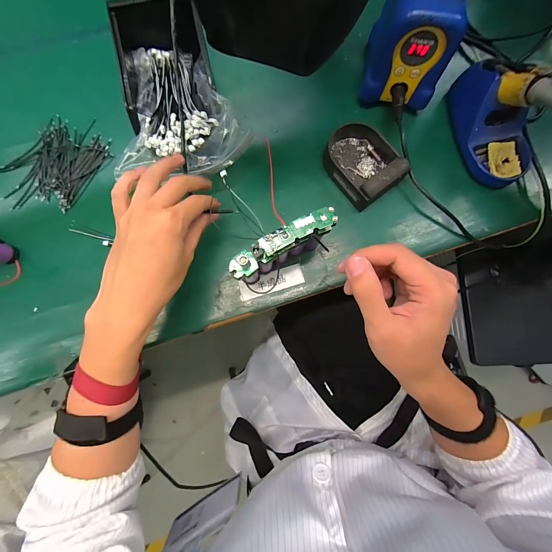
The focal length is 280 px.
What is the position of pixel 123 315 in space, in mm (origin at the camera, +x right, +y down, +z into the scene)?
(-128, 34, 236)

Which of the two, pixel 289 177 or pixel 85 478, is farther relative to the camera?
pixel 289 177

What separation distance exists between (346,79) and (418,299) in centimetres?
39.0

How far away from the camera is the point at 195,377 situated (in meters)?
1.15

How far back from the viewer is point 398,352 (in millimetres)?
208

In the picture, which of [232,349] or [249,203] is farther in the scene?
[232,349]

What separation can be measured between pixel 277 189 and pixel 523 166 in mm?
331

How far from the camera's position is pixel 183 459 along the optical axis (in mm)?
1048

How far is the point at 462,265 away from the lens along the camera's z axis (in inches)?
26.77

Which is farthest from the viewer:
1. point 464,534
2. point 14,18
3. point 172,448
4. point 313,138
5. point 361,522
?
point 172,448

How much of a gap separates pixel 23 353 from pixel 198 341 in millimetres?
848

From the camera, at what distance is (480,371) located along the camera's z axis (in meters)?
1.12

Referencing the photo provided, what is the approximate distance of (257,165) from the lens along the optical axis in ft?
1.34

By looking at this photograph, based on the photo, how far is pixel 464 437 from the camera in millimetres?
280

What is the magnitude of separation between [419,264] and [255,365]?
420 mm

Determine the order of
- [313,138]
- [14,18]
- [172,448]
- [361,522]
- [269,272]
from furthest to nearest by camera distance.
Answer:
1. [172,448]
2. [14,18]
3. [313,138]
4. [269,272]
5. [361,522]

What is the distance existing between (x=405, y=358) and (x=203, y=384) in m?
1.09

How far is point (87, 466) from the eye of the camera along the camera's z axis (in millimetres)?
254

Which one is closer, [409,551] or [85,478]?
[409,551]

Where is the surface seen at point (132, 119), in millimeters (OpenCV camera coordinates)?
(-166, -181, 324)

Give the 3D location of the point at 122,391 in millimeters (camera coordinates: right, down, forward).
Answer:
(-140, 105, 256)

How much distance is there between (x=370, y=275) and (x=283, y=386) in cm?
33.0

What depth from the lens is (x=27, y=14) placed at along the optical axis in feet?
1.49
